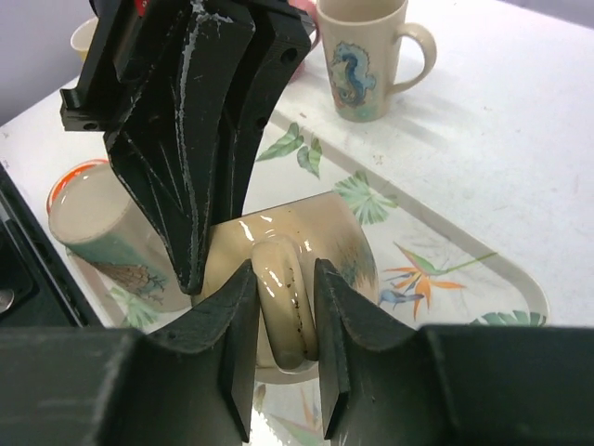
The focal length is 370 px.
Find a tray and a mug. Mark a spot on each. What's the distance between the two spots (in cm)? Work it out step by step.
Tray: at (440, 276), depth: about 34.7 cm
Mug: at (364, 32), depth: about 35.8 cm
Gap in the image plane: about 24.9 cm
Depth gap = 35.8 - 34.7 = 1.1 cm
Total distance = sqrt(gap in the image plane^2 + depth gap^2) = sqrt(24.9^2 + 1.1^2) = 24.9 cm
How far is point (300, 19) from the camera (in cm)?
14.5
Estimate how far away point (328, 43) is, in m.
0.39
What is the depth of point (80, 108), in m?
0.16
